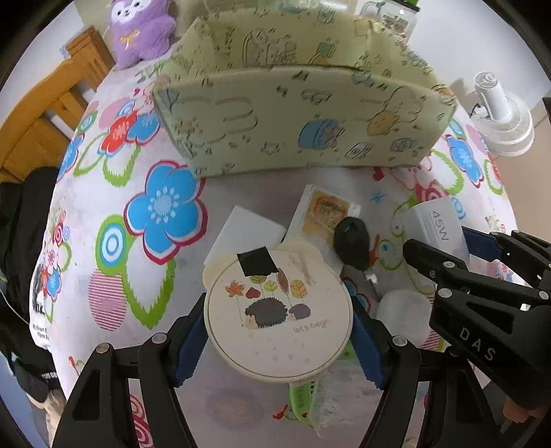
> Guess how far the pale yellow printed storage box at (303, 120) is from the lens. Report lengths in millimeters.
110 mm
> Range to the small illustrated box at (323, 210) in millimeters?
144 mm
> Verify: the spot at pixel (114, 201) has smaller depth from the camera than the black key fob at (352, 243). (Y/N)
N
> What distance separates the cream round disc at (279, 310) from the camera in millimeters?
95 mm
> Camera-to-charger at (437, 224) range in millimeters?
115 mm
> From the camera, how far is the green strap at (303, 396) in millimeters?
125 mm
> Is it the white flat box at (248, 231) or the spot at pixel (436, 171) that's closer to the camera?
The white flat box at (248, 231)
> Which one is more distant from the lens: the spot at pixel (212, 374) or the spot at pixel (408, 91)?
The spot at pixel (212, 374)
